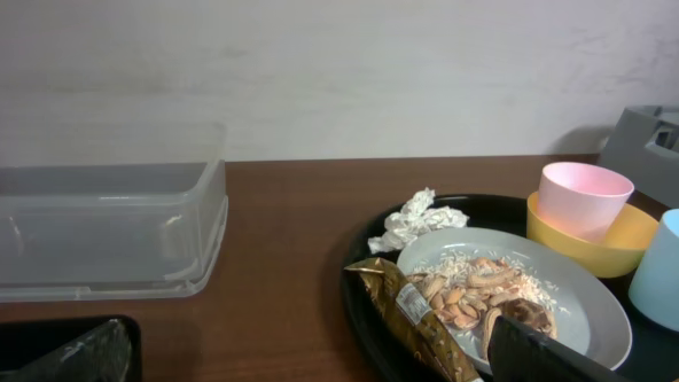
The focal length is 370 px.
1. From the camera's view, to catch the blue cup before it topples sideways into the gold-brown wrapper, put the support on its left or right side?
left
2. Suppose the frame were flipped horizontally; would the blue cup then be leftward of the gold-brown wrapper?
yes
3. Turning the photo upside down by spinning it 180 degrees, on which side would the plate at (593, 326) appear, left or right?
left
